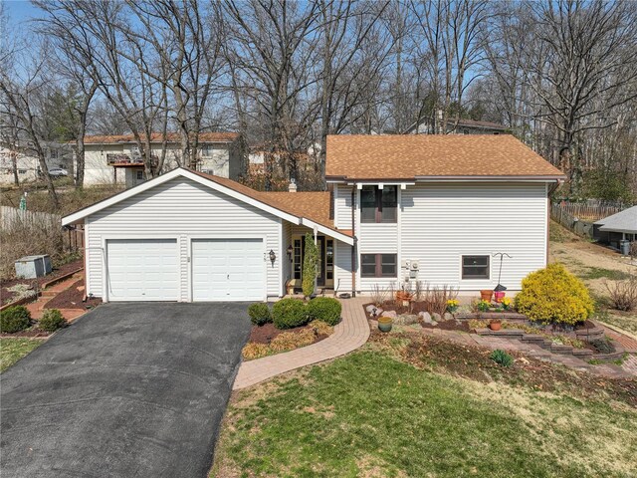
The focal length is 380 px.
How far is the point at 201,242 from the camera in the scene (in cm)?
1385

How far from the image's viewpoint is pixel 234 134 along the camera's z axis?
127 feet

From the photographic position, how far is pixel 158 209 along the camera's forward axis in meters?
13.6

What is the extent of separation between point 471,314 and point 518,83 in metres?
35.0

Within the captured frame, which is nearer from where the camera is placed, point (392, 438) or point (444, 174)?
point (392, 438)

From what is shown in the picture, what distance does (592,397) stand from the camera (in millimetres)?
8438

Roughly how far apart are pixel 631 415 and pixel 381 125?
110 ft

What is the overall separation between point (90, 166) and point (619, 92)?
54554 millimetres

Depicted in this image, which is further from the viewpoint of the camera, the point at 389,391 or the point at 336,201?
the point at 336,201

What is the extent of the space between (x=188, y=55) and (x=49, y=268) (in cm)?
1833

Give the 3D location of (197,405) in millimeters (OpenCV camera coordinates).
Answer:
(-2332, 3215, 7375)

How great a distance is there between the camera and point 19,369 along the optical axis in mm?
8719

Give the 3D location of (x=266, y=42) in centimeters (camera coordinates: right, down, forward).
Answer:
(-392, -1474, 2869)

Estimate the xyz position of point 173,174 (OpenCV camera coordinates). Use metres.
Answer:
(-5.06, -2.24, 13.37)

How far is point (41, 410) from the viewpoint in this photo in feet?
23.2

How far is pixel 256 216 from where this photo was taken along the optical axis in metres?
13.9

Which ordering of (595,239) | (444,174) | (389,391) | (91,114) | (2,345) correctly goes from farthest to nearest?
(91,114), (595,239), (444,174), (2,345), (389,391)

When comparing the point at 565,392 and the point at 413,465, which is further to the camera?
the point at 565,392

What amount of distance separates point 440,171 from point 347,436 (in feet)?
37.8

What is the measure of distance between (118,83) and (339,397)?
30569 mm

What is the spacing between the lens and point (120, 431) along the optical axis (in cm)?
643

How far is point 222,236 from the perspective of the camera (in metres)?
13.8

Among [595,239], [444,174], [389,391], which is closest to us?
[389,391]
